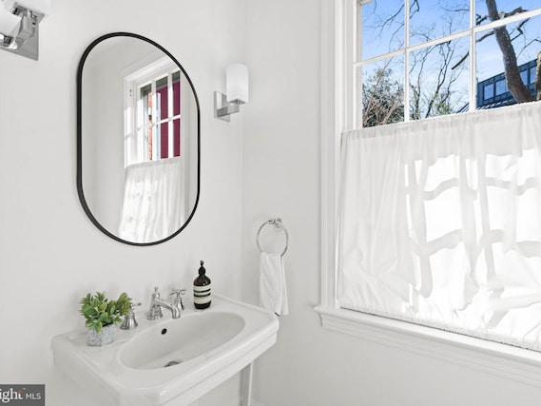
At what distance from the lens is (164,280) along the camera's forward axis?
4.77 feet

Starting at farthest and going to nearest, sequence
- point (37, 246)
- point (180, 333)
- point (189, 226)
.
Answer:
point (189, 226) > point (180, 333) > point (37, 246)

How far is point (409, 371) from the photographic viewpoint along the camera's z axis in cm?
131

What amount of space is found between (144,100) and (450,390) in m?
1.73

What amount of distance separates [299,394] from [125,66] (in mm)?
1748

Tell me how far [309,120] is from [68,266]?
1192mm

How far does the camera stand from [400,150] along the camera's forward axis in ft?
4.31

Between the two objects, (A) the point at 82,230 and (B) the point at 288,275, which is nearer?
(A) the point at 82,230

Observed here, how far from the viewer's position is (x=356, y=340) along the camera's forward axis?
1.45 metres

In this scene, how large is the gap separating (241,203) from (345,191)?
0.65 m

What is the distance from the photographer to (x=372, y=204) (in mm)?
1392

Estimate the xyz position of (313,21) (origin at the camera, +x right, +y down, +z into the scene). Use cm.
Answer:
(21, -90, 156)

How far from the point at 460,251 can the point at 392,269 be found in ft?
0.91

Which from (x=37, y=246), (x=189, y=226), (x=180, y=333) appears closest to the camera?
(x=37, y=246)

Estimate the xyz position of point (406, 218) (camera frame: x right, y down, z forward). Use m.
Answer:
(0.57, 0.06, 1.31)

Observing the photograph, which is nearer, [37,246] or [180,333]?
[37,246]

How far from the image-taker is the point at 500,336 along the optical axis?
112 centimetres

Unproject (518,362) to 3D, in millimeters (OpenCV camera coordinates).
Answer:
(878, 565, 1078)

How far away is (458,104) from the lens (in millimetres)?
1281

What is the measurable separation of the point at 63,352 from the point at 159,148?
0.83 metres

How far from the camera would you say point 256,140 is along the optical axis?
5.82 feet

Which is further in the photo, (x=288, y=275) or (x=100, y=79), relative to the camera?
(x=288, y=275)

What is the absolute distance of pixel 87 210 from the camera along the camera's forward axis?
1189mm
